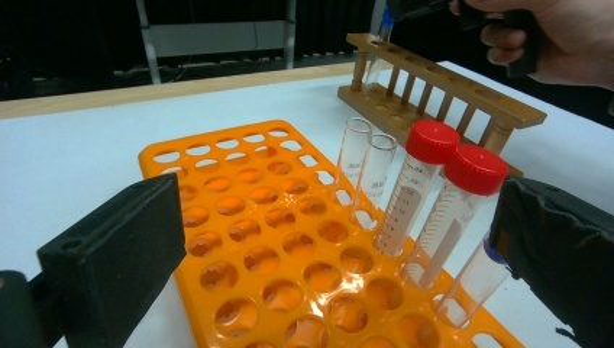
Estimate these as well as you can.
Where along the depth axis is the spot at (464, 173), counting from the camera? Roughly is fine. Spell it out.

twelve centimetres

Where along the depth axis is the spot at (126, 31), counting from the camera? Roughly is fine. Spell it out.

one hundred eighty centimetres

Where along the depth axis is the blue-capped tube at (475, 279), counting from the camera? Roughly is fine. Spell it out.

twelve centimetres

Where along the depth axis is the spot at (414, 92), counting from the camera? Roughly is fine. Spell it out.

forty-nine centimetres

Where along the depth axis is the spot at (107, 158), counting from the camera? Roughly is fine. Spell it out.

twenty-nine centimetres

